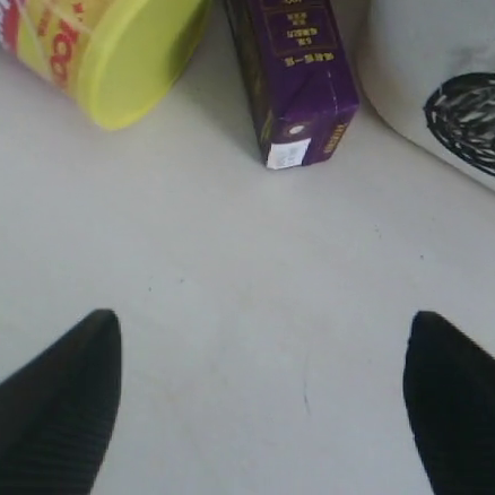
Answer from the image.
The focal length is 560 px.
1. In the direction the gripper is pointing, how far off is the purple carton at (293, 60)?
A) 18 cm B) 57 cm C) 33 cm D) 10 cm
D
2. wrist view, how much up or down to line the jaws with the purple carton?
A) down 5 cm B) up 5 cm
B
